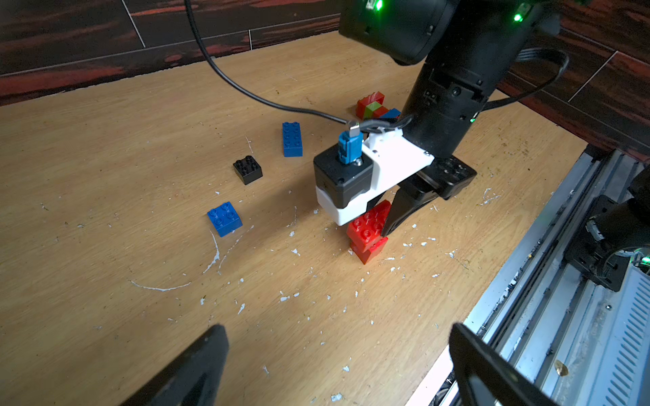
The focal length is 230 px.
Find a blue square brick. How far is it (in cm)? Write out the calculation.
Location: (225, 218)
Edge pixels: (217, 207), (232, 232)
Apparent size = √((232 − 217)² + (232 − 207)²) = 29 px
True size ≈ 3.7 cm
Depth = focal length × true size / apparent size = 230 × 3.7 / 29 = 29.3 cm
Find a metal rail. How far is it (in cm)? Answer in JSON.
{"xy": [563, 281], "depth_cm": 33.4}
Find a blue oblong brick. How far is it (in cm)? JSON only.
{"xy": [292, 139], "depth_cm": 39.6}
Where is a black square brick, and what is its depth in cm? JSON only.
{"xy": [247, 169], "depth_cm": 34.6}
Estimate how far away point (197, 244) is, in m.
0.297
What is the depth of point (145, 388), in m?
0.062
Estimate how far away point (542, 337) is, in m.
0.288
